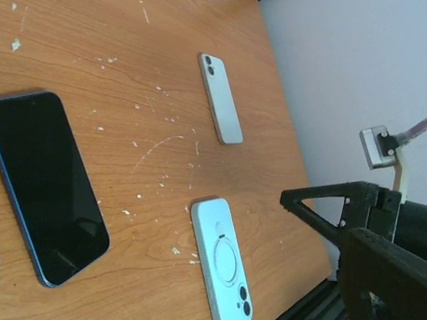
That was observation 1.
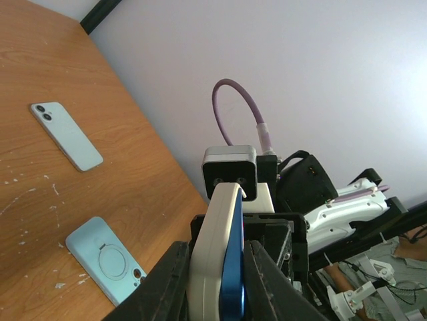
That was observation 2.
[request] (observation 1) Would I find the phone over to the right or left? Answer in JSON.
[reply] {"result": "left"}
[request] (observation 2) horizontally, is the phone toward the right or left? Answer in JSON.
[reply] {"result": "left"}
